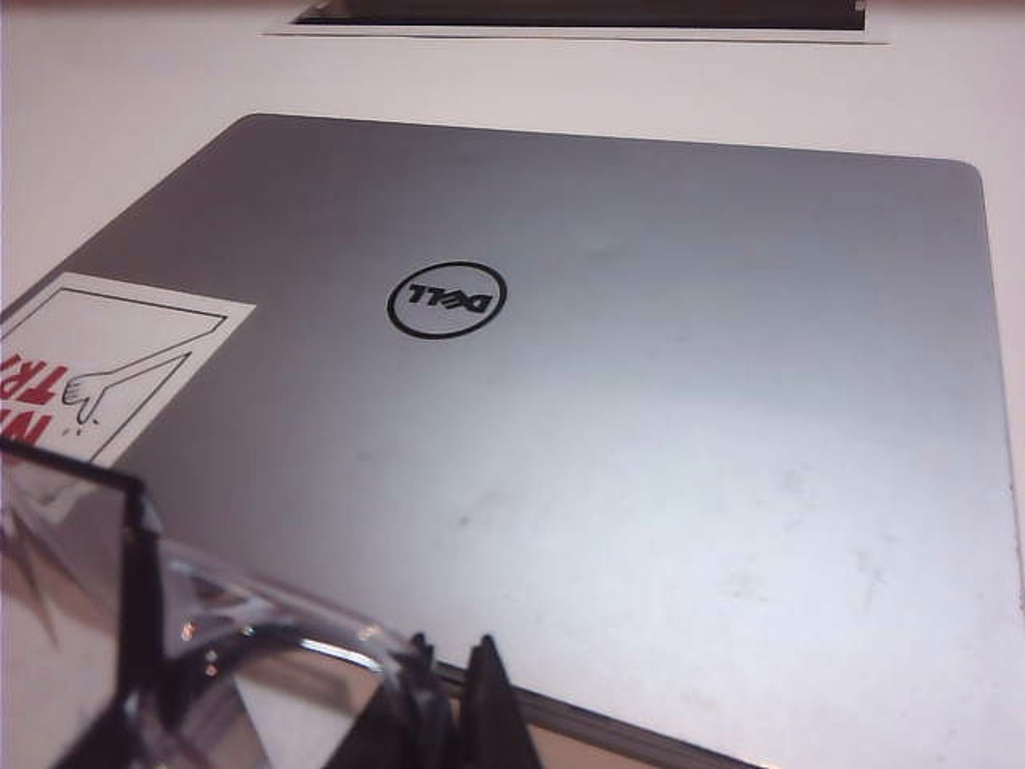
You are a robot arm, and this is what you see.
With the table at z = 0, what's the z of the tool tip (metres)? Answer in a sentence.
The drop is 0.078 metres.
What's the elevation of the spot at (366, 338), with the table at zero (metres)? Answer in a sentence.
It's 0.022 metres up.
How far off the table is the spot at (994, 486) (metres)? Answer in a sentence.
It's 0.021 metres up.
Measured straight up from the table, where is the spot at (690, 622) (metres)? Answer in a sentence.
It's 0.021 metres up.
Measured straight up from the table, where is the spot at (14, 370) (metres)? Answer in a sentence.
It's 0.021 metres up.
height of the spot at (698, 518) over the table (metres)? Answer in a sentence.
It's 0.021 metres up.
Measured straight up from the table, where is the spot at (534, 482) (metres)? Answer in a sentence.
Its height is 0.021 metres.
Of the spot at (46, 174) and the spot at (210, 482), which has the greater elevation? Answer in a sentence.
It's the spot at (210, 482).
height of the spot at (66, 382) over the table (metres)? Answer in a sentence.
Its height is 0.021 metres.
